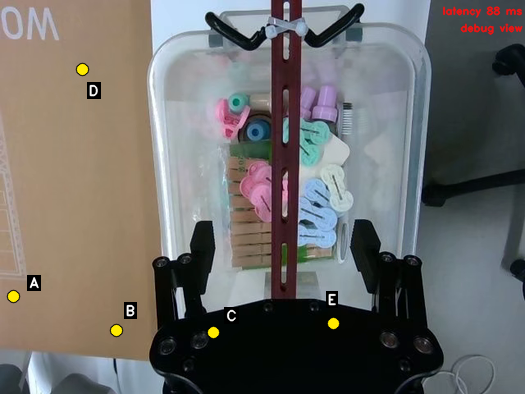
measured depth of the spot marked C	112 mm
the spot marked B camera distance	504 mm
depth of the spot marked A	505 mm
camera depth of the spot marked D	409 mm
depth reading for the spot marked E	115 mm
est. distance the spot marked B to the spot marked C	474 mm
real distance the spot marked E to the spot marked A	583 mm
